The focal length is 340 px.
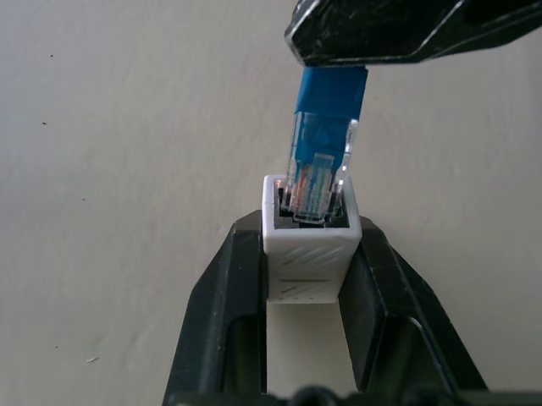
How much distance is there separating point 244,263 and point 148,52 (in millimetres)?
95

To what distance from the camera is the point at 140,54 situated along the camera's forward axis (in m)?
0.122

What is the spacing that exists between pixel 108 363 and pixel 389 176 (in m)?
0.098

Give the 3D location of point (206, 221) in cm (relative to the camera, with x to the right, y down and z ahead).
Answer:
(-1.9, 0.5, 10.0)

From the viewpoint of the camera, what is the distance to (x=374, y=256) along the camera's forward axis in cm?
7.2

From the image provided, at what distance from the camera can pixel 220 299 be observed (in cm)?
6.3

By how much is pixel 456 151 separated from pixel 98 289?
0.121m

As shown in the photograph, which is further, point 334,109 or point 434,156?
point 434,156

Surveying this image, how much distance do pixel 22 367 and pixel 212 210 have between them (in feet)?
0.210

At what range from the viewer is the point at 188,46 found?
12.4 cm

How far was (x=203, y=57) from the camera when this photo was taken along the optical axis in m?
0.123

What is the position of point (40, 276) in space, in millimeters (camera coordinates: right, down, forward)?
(-66, 21, 94)

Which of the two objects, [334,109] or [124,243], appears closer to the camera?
[334,109]

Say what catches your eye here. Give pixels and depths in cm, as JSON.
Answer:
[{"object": "white coupler", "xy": [311, 257], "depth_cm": 7.6}]

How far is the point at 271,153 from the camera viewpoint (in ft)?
0.361

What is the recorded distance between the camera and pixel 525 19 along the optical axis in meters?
0.053

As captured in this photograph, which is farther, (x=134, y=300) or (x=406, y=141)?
(x=406, y=141)

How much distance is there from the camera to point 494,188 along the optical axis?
11.0 cm
